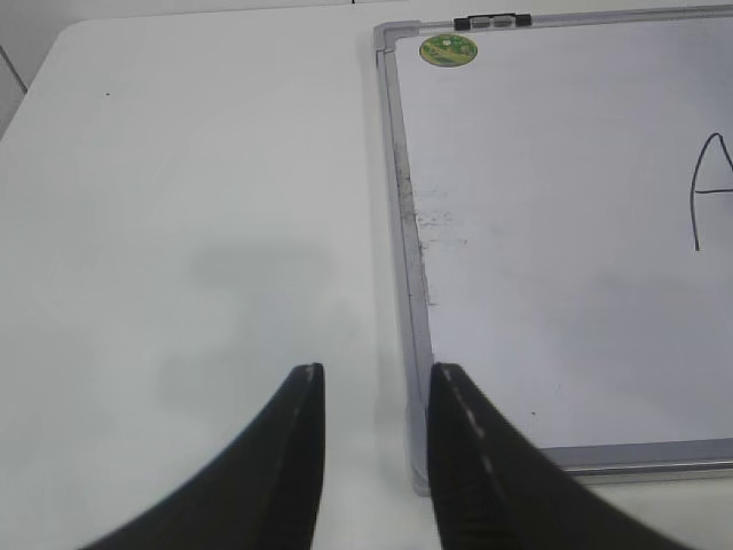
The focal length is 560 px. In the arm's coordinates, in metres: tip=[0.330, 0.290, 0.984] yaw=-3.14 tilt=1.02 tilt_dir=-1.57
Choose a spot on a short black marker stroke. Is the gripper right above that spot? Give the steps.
Short black marker stroke: pixel (693, 191)
Spot straight below the gripper: below the image
Error right in the image ≈ 0.237 m
Error up in the image ≈ 0.246 m
Image right, in the arm's axes = (cos(yaw), sin(yaw)) = (cos(-3.14), sin(-3.14)) = (-1.000, -0.002)
Image up, in the arm's axes = (-sin(yaw), cos(yaw)) = (0.002, -1.000)
Move = error right × image right + error up × image up = 0.237 × (-1.000, -0.002) + 0.246 × (0.002, -1.000) = (-0.237, -0.246) m
Goal = tip + move = (0.330, 0.290) + (-0.237, -0.246) = (0.093, 0.044) m
Distance to move = √((-0.237)² + (-0.246)²) = 0.342 m
Lined up (within 0.02 m)? 0.342 ≥ 0.02, so no
